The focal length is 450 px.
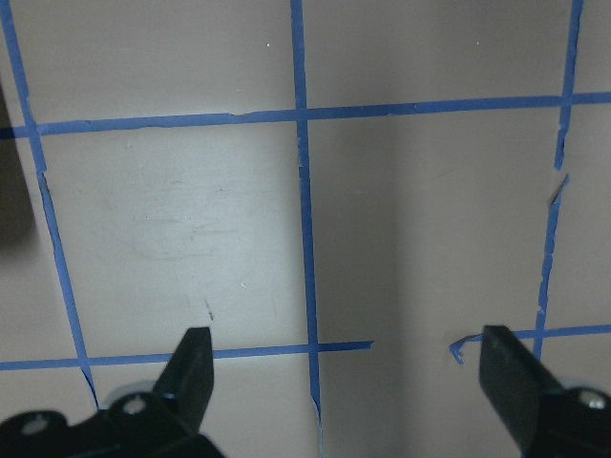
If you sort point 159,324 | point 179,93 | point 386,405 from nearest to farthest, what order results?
point 179,93
point 159,324
point 386,405

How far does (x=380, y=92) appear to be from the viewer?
0.388 meters

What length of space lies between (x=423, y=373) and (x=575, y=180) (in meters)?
0.244

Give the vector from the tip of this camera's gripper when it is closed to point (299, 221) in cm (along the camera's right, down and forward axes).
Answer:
(-2.5, -4.4, 26.1)

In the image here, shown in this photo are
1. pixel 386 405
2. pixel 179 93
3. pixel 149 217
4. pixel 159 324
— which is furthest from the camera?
pixel 386 405

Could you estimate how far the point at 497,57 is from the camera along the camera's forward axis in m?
0.382

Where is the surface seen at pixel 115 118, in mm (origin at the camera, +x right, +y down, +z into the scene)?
(-172, -94, 387)

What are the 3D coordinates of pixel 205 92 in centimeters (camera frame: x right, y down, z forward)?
(-9.2, -11.6, 38.3)

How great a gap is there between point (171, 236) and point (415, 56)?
0.272m

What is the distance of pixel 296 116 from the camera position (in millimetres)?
392

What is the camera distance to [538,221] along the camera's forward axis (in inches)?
16.81

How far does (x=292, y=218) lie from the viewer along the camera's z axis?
42.0 cm

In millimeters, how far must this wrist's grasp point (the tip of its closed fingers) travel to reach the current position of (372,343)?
318

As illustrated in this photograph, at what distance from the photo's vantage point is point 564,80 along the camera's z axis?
38.9 cm

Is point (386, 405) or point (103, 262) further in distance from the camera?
point (386, 405)

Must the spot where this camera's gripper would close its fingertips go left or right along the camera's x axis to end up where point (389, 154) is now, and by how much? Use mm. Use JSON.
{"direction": "right", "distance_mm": 57}

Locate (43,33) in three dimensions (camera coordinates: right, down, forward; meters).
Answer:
(-0.222, -0.159, 0.365)

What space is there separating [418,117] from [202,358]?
12.67 inches

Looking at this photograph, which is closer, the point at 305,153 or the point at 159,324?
the point at 305,153

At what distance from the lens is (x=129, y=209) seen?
0.412 metres

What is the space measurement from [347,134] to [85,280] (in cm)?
28.6

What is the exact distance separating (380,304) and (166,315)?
0.214 meters

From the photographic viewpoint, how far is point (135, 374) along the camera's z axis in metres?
0.464

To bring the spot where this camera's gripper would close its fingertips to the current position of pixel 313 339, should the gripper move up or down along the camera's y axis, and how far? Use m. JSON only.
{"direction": "down", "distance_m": 0.076}

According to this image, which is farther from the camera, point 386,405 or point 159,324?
point 386,405

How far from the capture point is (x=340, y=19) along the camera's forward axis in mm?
370
